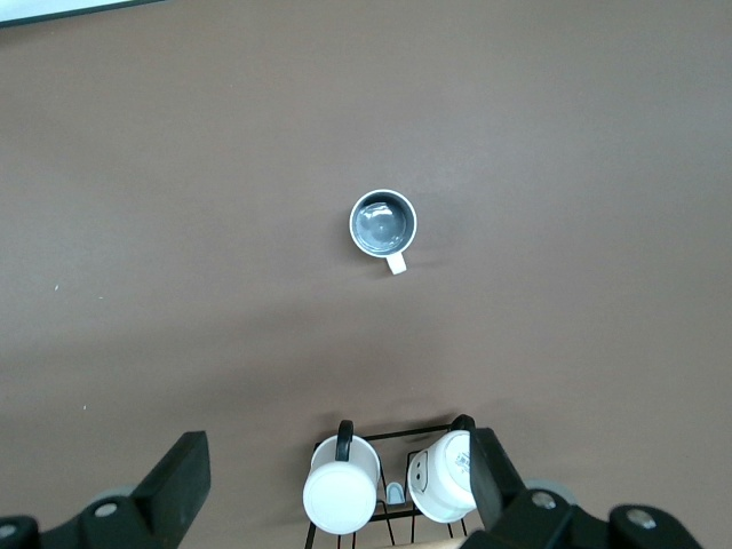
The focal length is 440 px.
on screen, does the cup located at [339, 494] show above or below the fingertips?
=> The cup located at [339, 494] appears below the fingertips in the frame.
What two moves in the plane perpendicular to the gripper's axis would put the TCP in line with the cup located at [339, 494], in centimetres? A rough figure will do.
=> Shift 2 cm left and 23 cm down.
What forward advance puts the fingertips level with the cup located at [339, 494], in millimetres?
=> Around 319 mm forward.
